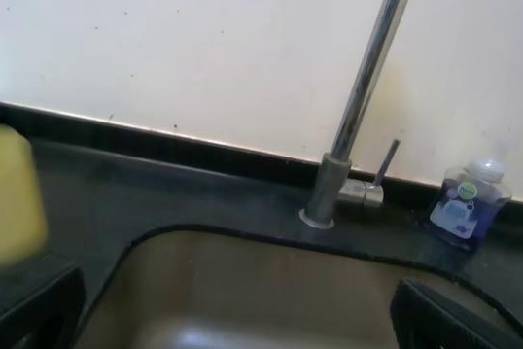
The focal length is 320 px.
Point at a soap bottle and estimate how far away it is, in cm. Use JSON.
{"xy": [473, 196], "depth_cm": 43.4}
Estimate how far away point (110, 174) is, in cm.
45.0
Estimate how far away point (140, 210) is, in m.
0.39
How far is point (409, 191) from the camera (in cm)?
52.3
